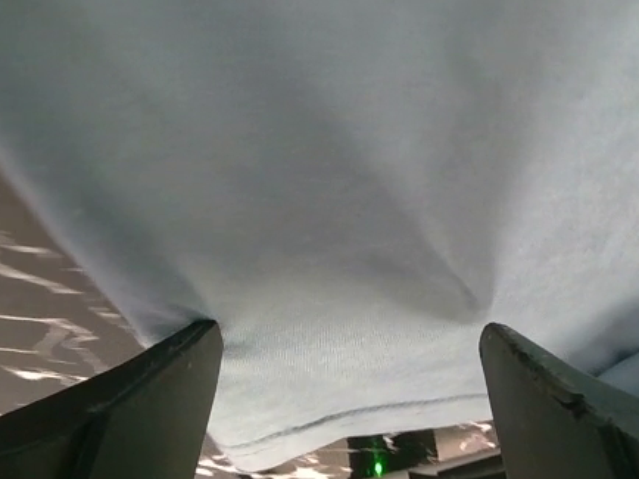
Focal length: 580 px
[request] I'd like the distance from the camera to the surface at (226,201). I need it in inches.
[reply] It's about 4.5 inches away.
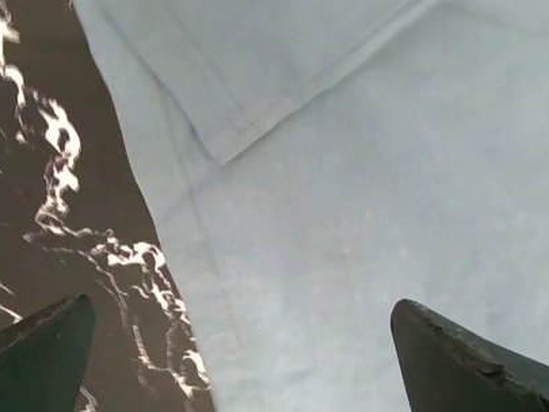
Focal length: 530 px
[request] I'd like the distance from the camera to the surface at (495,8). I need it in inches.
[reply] It's about 8.3 inches away.
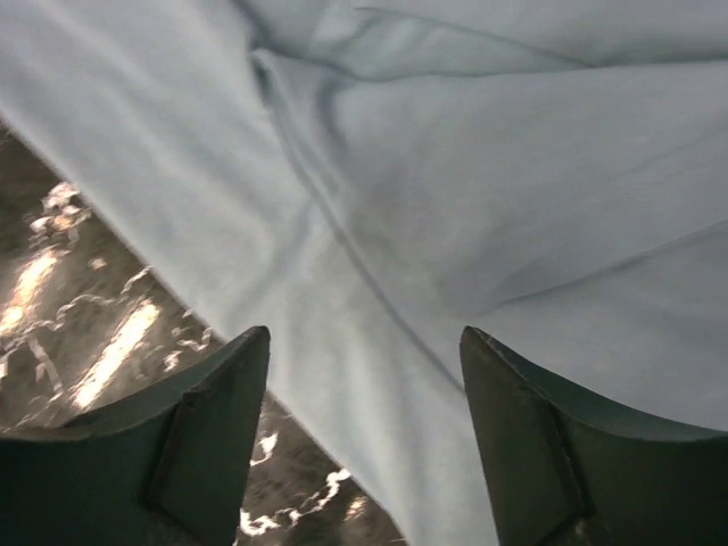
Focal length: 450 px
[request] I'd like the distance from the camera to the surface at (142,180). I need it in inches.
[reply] It's about 7.9 inches away.
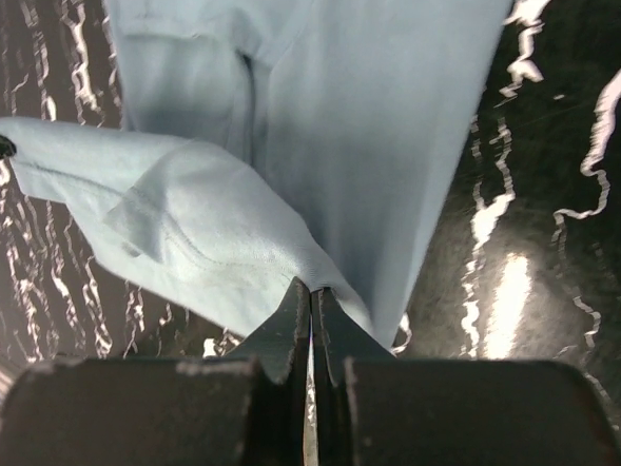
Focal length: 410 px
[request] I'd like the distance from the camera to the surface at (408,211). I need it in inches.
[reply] It's about 8.8 inches away.
